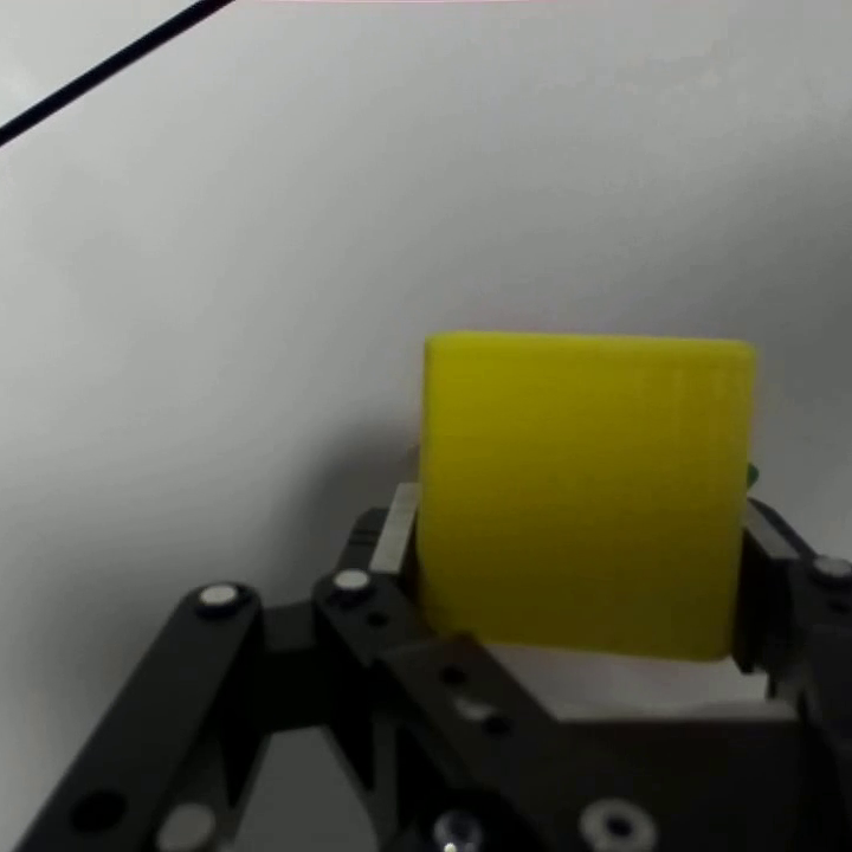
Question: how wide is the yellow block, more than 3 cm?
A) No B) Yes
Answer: B

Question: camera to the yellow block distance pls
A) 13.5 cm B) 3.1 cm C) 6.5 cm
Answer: A

